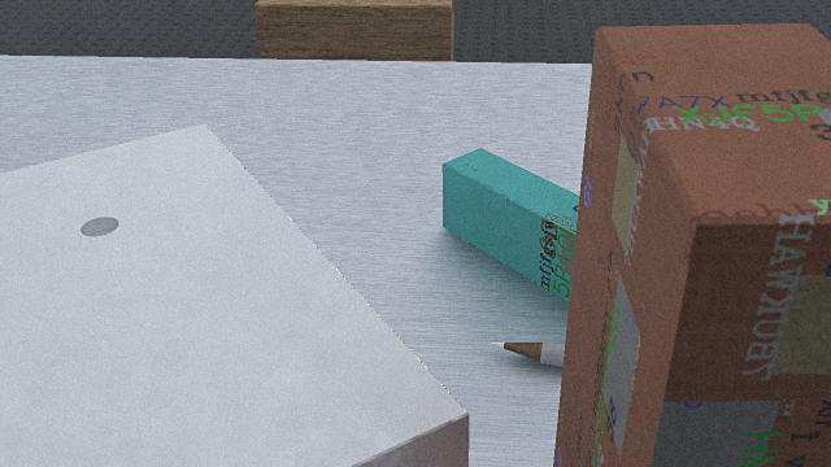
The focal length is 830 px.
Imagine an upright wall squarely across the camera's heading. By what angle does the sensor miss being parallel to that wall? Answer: Around 33 degrees
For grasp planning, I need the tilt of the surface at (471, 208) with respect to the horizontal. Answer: Around 90 degrees
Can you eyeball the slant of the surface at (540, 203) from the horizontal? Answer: Around 0 degrees
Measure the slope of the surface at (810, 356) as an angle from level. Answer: Around 90 degrees
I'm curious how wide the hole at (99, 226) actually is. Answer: Around 0.5 inches
